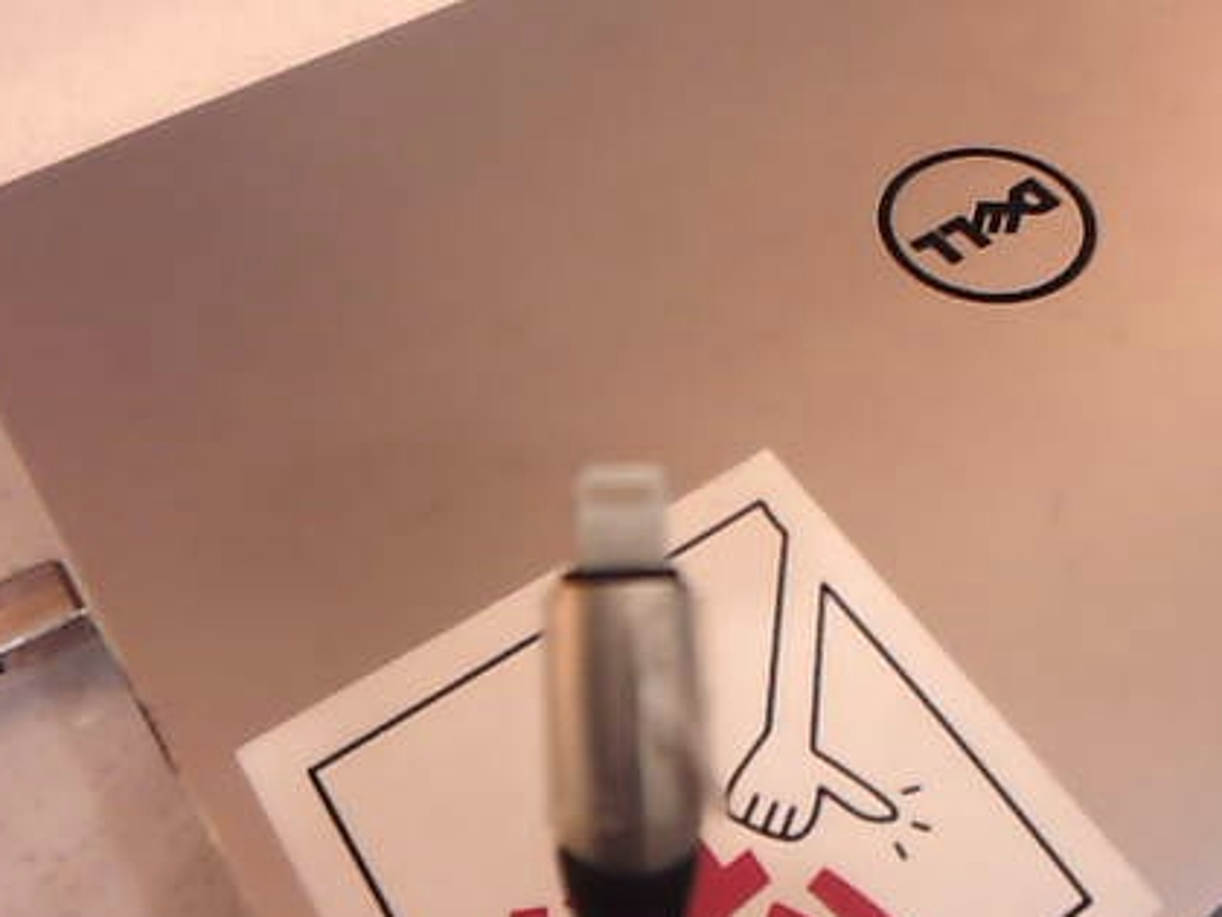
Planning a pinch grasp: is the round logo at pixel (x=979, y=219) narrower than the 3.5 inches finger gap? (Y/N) Y
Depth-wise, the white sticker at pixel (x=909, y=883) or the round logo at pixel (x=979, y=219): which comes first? white sticker
